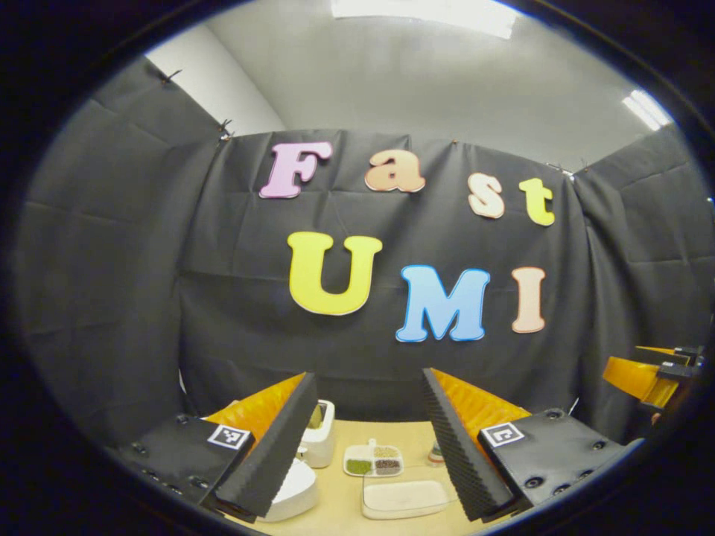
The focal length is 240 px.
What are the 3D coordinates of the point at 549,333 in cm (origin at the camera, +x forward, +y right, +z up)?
(72.6, 81.3, -31.3)

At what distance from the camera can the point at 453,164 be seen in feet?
3.034

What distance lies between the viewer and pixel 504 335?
78.4 cm

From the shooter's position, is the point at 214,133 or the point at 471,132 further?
the point at 471,132

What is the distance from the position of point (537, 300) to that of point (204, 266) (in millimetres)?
1440

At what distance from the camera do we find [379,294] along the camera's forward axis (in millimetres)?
862

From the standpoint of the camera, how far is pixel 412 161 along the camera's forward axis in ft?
3.056

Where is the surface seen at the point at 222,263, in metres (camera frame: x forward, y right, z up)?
(0.877, -0.564, 0.022)

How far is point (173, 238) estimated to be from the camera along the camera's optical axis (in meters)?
0.793

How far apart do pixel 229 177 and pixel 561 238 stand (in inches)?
63.28

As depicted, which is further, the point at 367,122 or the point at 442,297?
the point at 367,122

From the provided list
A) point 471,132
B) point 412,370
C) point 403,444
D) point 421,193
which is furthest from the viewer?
point 471,132

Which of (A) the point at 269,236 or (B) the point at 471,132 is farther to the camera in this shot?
(B) the point at 471,132

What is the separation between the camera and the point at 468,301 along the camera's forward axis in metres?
0.833

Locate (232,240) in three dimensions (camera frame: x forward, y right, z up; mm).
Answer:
(892, -527, 135)

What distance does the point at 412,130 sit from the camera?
7.013 feet

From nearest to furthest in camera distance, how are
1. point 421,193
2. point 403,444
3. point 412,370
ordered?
point 403,444 → point 412,370 → point 421,193

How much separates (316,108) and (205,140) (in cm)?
174.2

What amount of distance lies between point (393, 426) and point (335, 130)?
58.50 inches

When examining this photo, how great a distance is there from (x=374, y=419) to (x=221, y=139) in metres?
1.724

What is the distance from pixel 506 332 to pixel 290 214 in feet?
3.383

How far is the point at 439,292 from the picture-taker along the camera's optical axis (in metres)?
0.850

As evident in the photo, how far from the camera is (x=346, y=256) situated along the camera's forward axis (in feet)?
2.912
